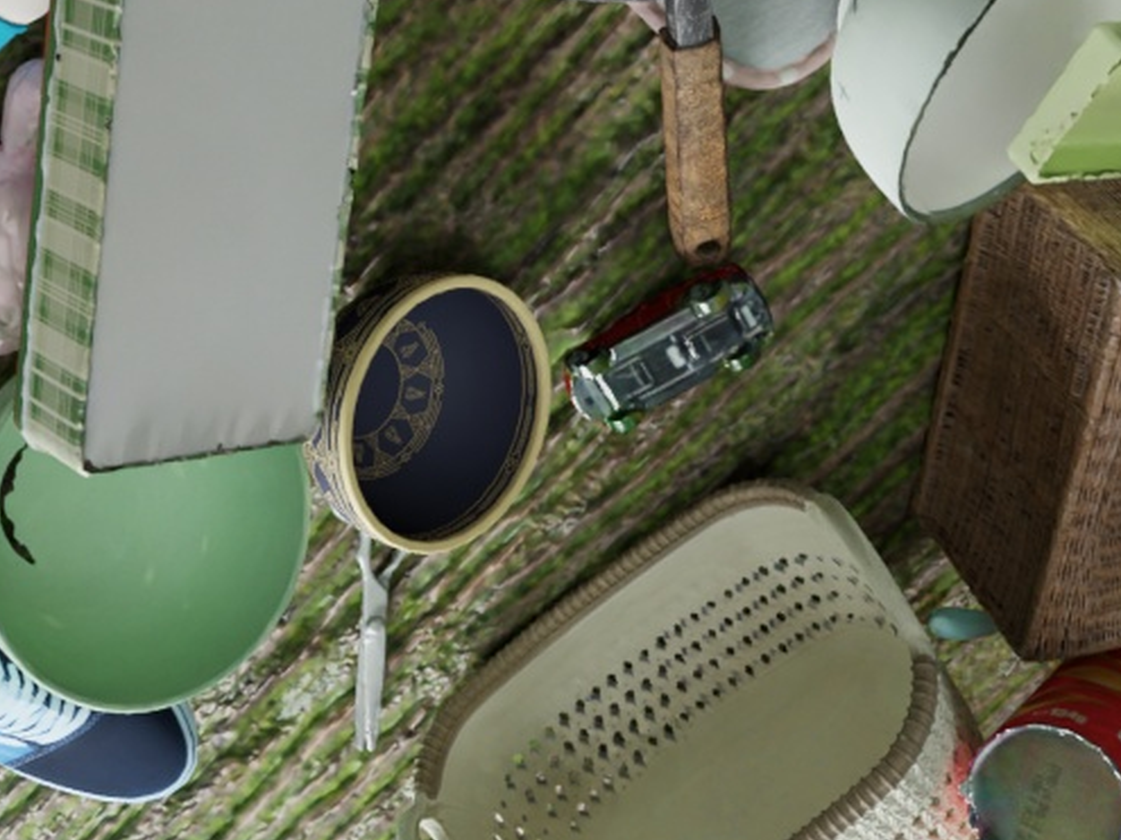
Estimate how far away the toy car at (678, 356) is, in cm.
87.3
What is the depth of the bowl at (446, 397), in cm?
84.1
